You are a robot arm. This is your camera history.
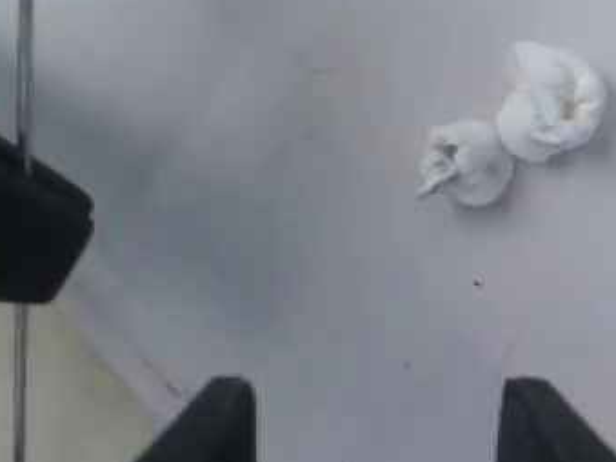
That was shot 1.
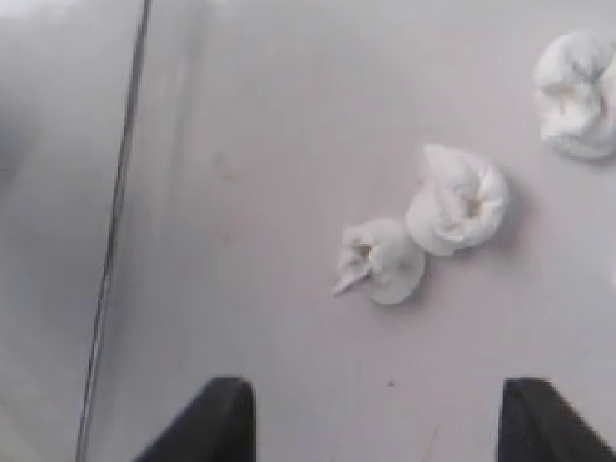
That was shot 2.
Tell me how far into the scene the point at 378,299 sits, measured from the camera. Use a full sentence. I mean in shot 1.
The camera is separated from the point at 378,299 by 22.6 centimeters.
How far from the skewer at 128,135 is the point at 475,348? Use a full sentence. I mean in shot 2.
Going straight from the point at 475,348 to the skewer at 128,135 covers 10.6 centimeters.
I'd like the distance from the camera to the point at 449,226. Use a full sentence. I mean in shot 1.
The range from the camera to the point at 449,226 is 21.7 centimeters.
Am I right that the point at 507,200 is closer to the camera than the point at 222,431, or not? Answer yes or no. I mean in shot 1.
No
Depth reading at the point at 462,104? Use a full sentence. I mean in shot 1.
Along the camera's viewing axis, the point at 462,104 is 21.1 centimeters out.
